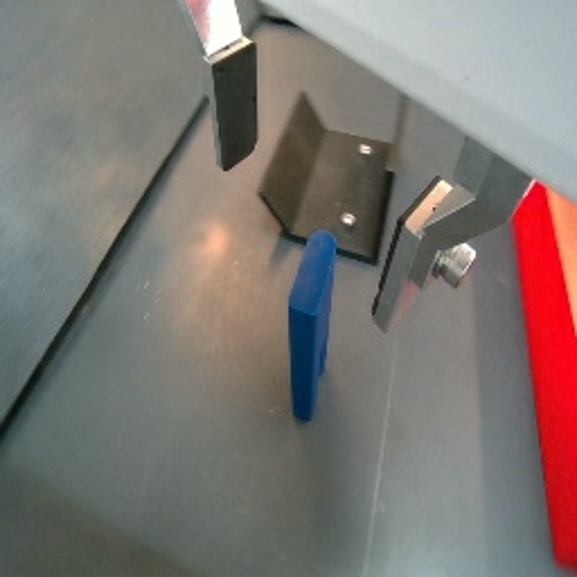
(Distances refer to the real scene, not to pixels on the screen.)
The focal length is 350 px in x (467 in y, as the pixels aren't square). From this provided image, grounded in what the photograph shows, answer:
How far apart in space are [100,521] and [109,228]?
0.181m

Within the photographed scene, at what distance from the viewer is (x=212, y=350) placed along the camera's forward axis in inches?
10.61

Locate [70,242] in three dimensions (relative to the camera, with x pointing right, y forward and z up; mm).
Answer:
(-174, 289, 30)

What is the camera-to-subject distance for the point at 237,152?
16.2 cm

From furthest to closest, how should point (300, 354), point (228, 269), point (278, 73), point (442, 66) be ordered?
point (278, 73), point (228, 269), point (300, 354), point (442, 66)

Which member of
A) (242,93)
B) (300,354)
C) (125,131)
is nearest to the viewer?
(242,93)

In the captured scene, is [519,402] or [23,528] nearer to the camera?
[23,528]

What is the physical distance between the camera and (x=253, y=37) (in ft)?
1.599

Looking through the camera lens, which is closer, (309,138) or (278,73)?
(309,138)

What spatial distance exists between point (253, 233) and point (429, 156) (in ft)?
0.626

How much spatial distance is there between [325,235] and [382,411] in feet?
0.370

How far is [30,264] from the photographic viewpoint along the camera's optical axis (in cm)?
26.8

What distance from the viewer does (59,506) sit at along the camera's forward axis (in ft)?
0.722

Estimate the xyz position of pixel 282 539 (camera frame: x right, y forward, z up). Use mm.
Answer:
(1, 209, -112)

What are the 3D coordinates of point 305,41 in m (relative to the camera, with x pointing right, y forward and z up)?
(0.032, 0.475, 0.253)

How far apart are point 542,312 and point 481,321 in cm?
3.9

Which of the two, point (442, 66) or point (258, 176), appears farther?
point (258, 176)

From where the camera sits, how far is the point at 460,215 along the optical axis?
9.1 centimetres

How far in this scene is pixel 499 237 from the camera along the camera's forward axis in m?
0.305

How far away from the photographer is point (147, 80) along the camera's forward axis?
365 millimetres

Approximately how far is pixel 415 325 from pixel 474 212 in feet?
0.633

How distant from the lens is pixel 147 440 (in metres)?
0.240

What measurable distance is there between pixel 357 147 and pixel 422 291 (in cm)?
13.9
